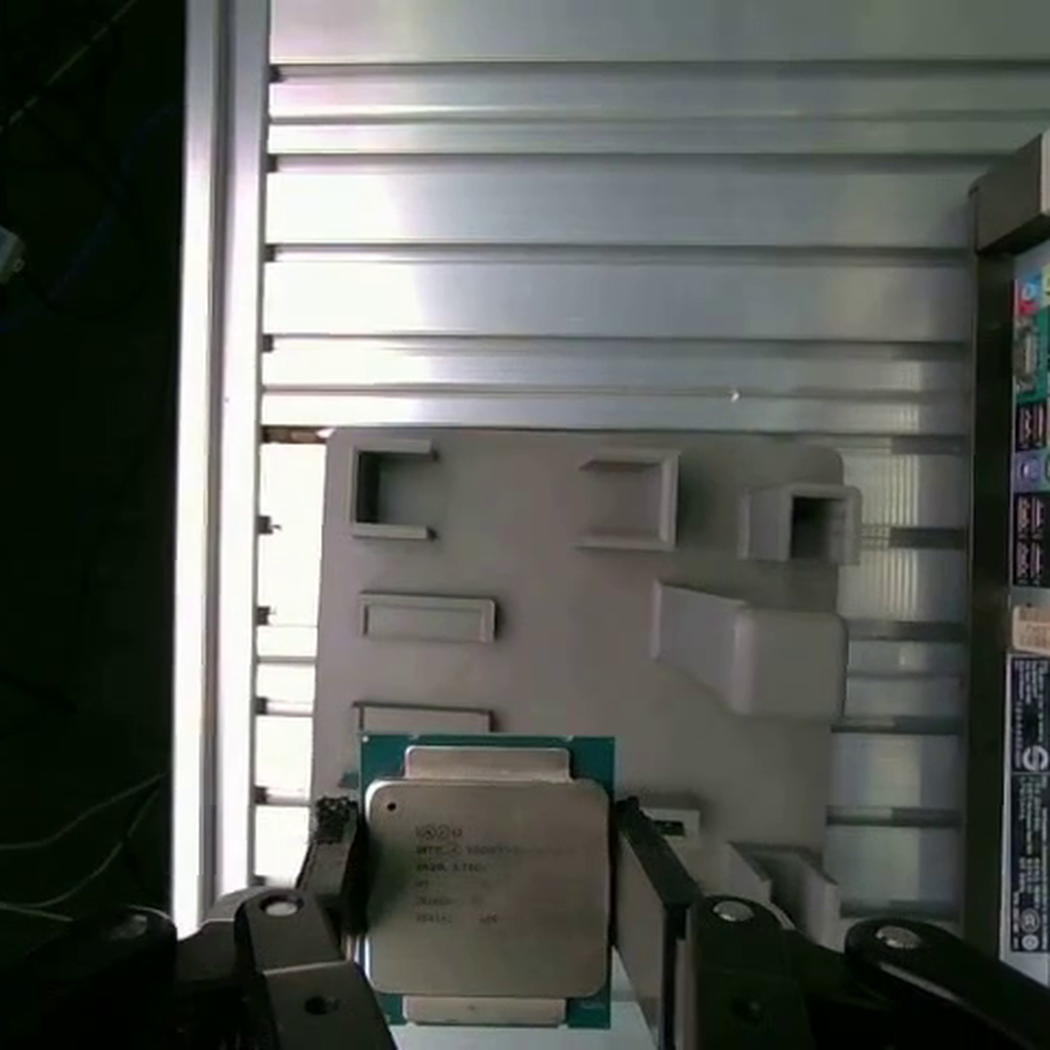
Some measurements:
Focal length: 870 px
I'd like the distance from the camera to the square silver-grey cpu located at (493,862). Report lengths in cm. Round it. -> ~15 cm
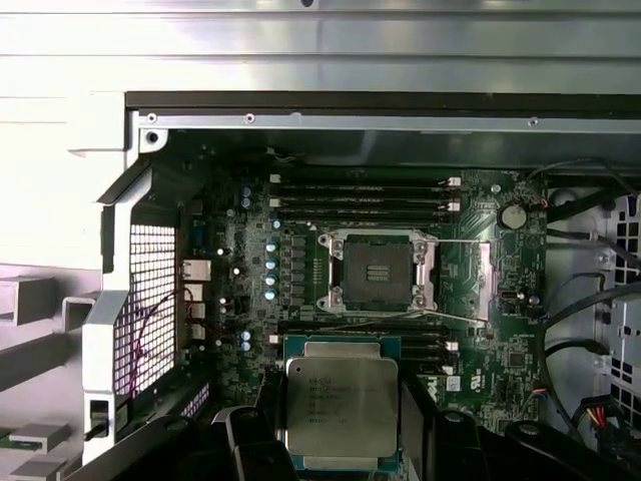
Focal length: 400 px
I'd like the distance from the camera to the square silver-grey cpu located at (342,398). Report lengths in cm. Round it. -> ~15 cm
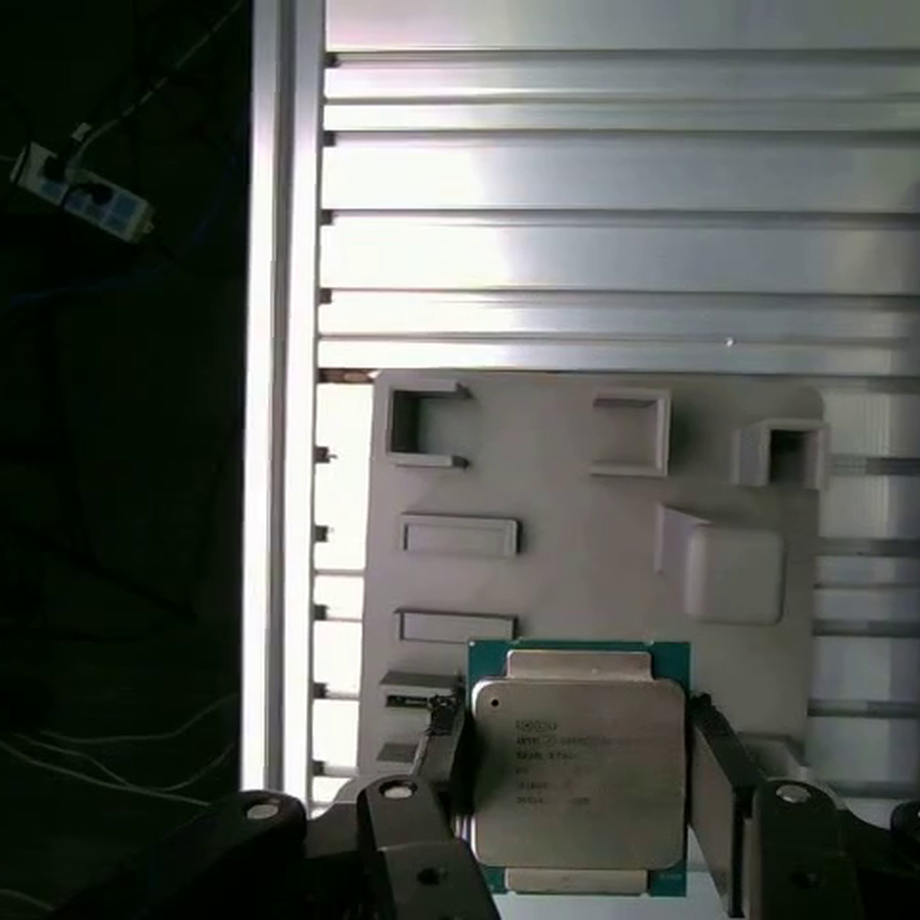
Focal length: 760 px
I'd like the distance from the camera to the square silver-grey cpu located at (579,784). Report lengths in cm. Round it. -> ~15 cm
